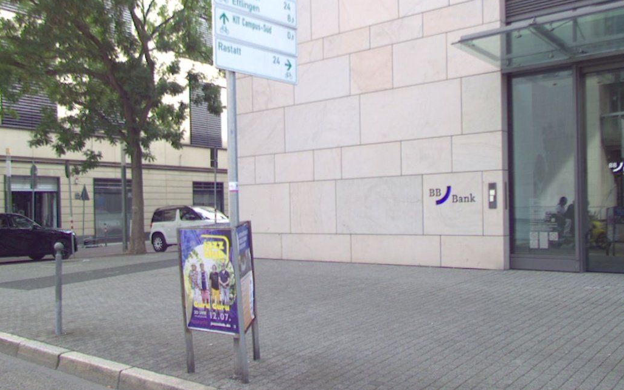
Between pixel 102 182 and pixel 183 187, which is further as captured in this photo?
pixel 183 187

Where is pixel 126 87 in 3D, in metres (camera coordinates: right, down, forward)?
(-5.34, -3.02, 17.27)

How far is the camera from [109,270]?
1321cm

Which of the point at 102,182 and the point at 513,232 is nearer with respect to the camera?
the point at 513,232

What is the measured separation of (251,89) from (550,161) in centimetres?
1819

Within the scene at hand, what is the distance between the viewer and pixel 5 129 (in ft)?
90.4

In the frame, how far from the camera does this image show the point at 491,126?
10810 mm

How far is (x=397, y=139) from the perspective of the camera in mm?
11901

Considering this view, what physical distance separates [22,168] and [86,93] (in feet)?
40.3

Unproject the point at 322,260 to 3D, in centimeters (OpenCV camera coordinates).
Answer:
(21, 137, 1299)

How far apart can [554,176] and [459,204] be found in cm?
1847

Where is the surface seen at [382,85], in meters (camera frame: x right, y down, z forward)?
(1.36, -2.08, 12.10)

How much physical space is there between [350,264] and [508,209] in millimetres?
3312

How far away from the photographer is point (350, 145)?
1256cm

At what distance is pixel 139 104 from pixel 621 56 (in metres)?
12.7

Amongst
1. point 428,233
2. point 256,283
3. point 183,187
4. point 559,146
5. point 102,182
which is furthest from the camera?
point 183,187

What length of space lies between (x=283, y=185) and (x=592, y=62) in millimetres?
6467

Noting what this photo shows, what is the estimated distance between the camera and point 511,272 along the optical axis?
10.5 meters

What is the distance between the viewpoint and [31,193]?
94.3ft

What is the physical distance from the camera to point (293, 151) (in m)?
13.4

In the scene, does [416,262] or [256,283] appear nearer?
[256,283]

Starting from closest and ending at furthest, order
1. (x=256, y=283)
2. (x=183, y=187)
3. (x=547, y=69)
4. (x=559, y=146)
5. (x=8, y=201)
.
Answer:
(x=256, y=283) → (x=547, y=69) → (x=8, y=201) → (x=559, y=146) → (x=183, y=187)

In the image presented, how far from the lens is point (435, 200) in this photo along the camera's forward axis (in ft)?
37.5
